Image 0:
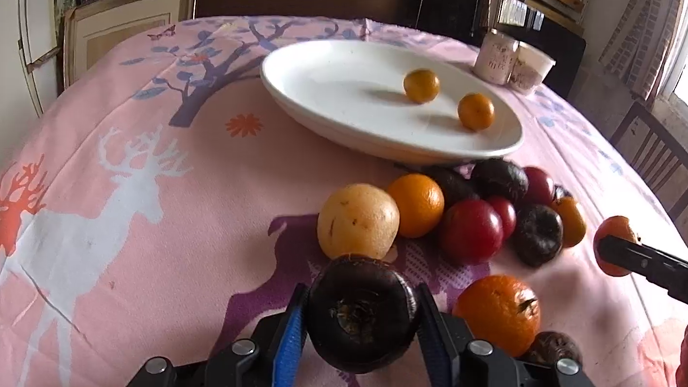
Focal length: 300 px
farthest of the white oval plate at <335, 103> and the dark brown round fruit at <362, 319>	the white oval plate
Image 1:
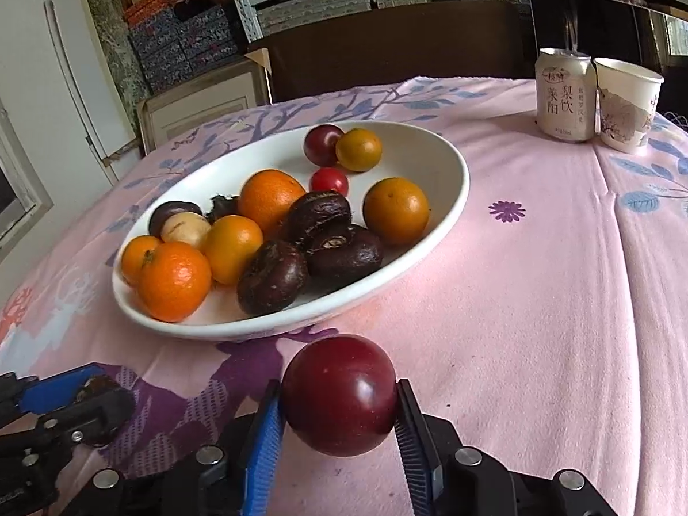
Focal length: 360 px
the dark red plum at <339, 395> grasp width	3.7 cm
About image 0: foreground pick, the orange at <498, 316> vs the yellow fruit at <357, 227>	the orange
